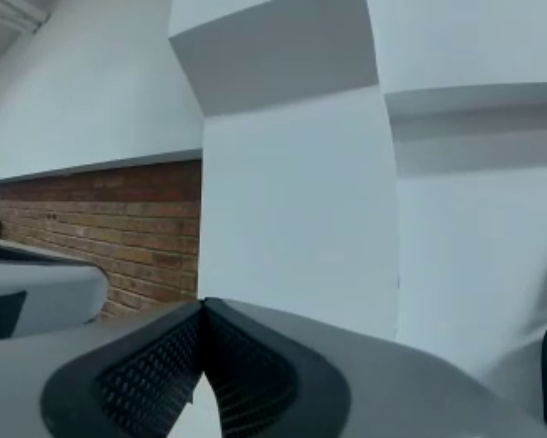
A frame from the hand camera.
1. Is the surface at <81, 170> nearer the camera than the surface at <301, 198>, or is it the reverse?
a) the surface at <81, 170> b) the surface at <301, 198>
b)
2. Is the surface at <135, 126> nearer the camera than the surface at <247, 37>, or is it the reverse?
a) the surface at <135, 126> b) the surface at <247, 37>
b)
3. Is the surface at <125, 217> nearer the camera than the surface at <19, 113>, or is it the reverse?
a) the surface at <19, 113> b) the surface at <125, 217>
b)
4. What's the camera depth reading for the surface at <161, 291>?
a) 405 millimetres b) 3622 millimetres c) 841 millimetres d) 1745 millimetres
c)
5. How far is the surface at <81, 170> away from the surface at <161, 291>?
a) 1300 millimetres b) 664 millimetres
b)
6. Next, the distance between the surface at <135, 126> and the surface at <125, 217>.
a) 4055 millimetres b) 390 millimetres c) 851 millimetres d) 1857 millimetres
b)
